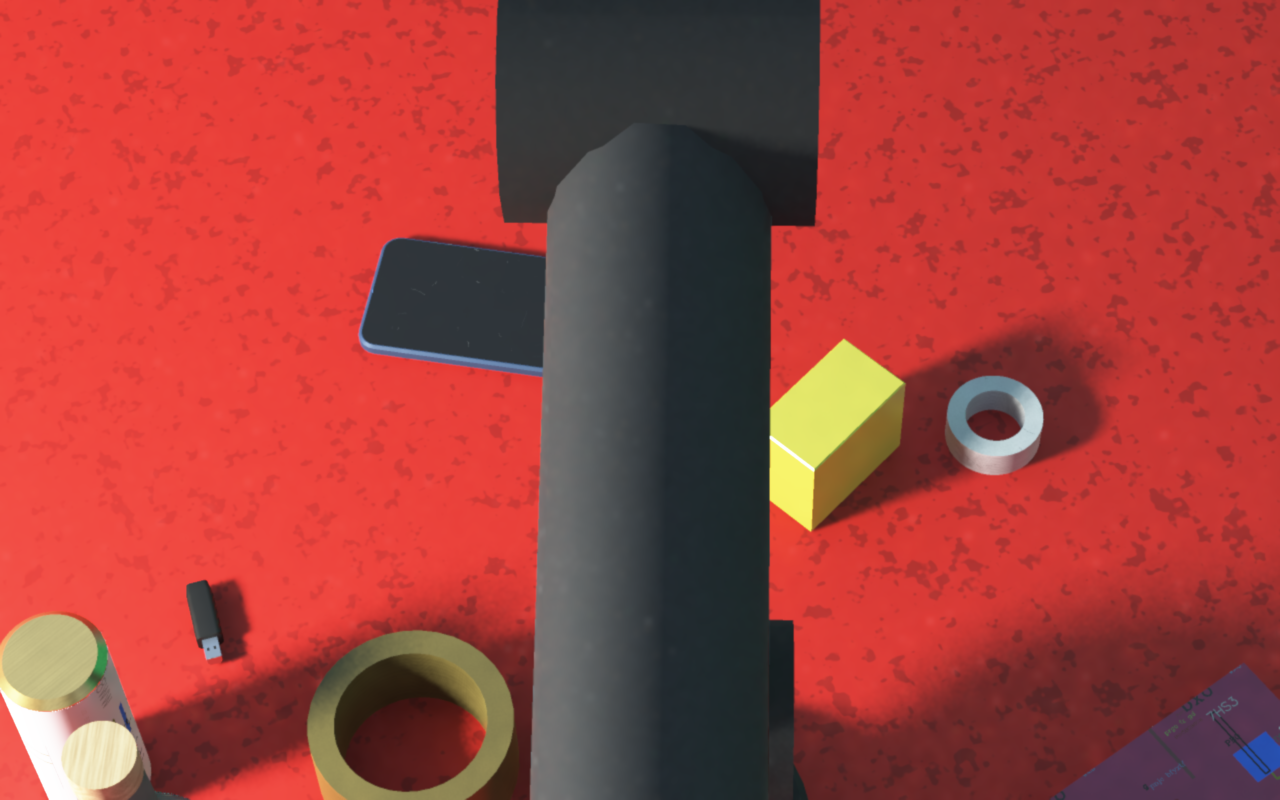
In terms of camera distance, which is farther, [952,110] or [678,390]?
[952,110]

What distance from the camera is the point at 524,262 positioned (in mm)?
1654

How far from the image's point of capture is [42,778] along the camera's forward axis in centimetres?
145.3

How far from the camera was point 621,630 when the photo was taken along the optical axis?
0.927m

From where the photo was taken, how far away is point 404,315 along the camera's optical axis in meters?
1.637

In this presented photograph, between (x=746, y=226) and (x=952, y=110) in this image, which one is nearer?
(x=746, y=226)

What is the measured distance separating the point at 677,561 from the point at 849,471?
629 millimetres

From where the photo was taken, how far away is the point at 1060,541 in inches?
61.36

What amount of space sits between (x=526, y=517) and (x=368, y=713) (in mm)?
141

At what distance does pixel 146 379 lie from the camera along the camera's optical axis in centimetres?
162.8

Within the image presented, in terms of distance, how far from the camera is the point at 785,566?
1554mm

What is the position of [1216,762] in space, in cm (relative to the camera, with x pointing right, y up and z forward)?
(28.7, -18.0, 147.1)

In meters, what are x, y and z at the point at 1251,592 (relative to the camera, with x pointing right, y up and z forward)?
(0.319, -0.100, 1.539)

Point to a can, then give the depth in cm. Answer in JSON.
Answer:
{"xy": [61, 689], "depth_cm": 137.4}

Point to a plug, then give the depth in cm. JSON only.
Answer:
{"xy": [205, 620], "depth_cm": 153.0}

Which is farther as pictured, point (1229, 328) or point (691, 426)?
point (1229, 328)

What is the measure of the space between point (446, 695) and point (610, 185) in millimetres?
585

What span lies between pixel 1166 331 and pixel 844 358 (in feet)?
0.657

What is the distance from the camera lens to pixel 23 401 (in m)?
1.622
